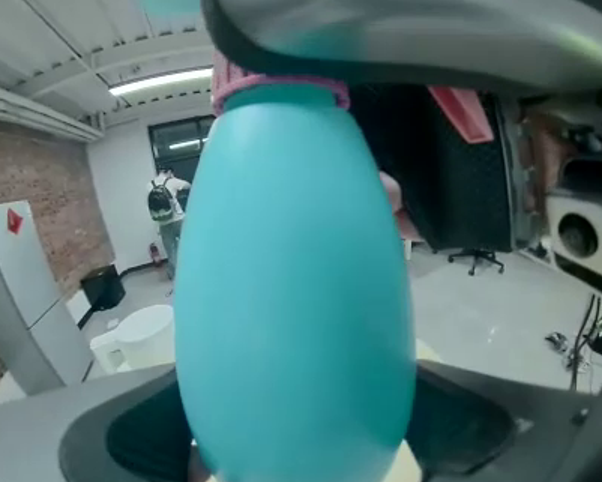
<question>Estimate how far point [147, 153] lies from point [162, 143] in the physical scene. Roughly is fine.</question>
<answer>Approx. 39 centimeters</answer>
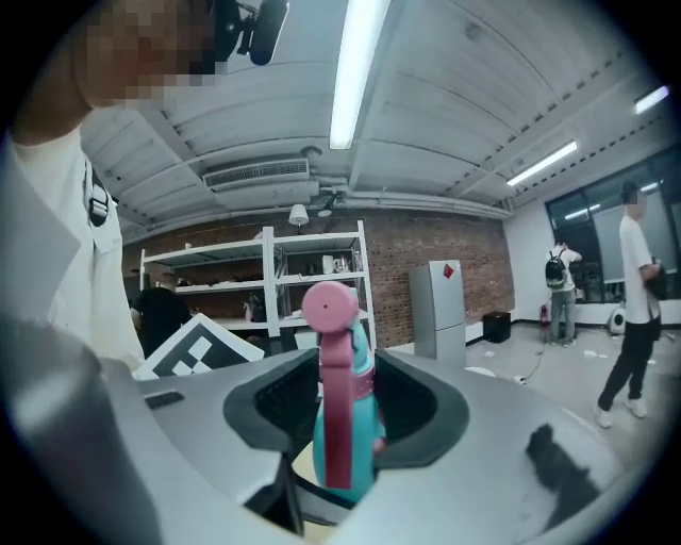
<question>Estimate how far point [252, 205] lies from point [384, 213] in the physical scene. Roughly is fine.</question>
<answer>Approx. 209 centimeters</answer>
